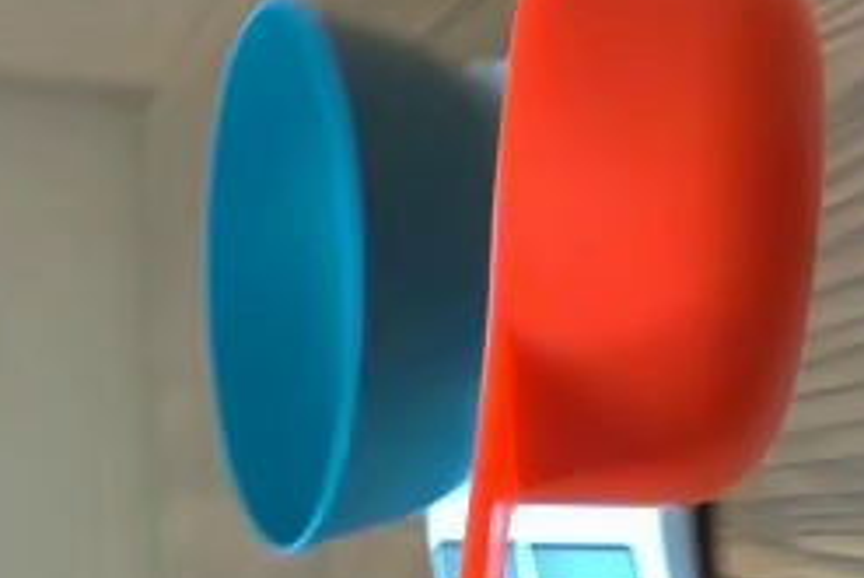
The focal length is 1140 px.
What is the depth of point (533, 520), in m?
0.37
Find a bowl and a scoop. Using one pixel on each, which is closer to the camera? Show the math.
Bowl: at (288, 278), depth ~ 42.5 cm
Scoop: at (662, 204), depth ~ 9.9 cm
Depths: 9.9 < 42.5
Answer: scoop
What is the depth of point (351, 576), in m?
0.59
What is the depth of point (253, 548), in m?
0.76
